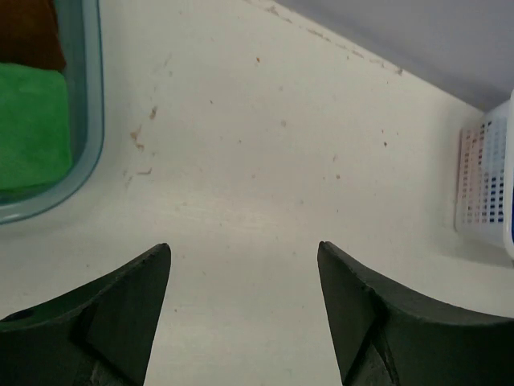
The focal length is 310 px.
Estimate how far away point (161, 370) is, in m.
0.33
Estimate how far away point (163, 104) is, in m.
0.35
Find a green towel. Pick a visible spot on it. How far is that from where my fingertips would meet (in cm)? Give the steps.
Where the fingertips would meet: pixel (244, 247), depth ≈ 14.8 cm
Green towel: pixel (34, 125), depth ≈ 23.8 cm
Ahead = object depth − fingertip depth = 23.8 − 14.8 = 9.0 cm
Right of the fingertips ≈ -16.7 cm
Down from the fingertips ≈ -7.9 cm
Straight-line distance = √(ahead² + right² + down²) = √(9.0² + (-16.7)² + (-7.9)²) = 20.5 cm
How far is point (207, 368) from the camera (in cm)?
35.0
